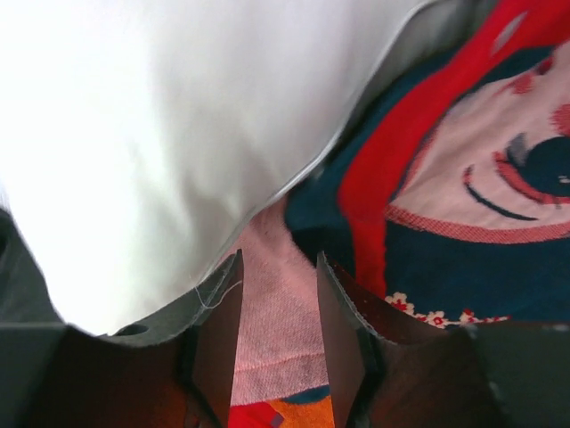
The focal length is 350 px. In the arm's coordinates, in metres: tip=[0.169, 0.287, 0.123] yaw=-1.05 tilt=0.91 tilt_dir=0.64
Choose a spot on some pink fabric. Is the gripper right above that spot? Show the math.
Pink fabric: at (280, 358)
Going straight down, the gripper lands at: (298, 251)
Offset right in the picture: about -0.011 m
Offset up in the picture: about -0.066 m
Picture right, in the arm's axes = (cos(yaw), sin(yaw)) = (cos(-1.05), sin(-1.05)) = (0.498, -0.867)
Picture up, in the arm's axes = (-sin(yaw), cos(yaw)) = (0.867, 0.498)
Move = offset right * picture right + offset up * picture up = -0.011 * (0.498, -0.867) + (-0.066) * (0.867, 0.498) = (-0.063, -0.023) m
Target = tip + move = (0.169, 0.287) + (-0.063, -0.023) = (0.106, 0.264) m
Distance to move = sqrt((-0.063)^2 + (-0.023)^2) = 0.067 m
Lined up (within 0.02 m)? 0.067 >= 0.02, so no
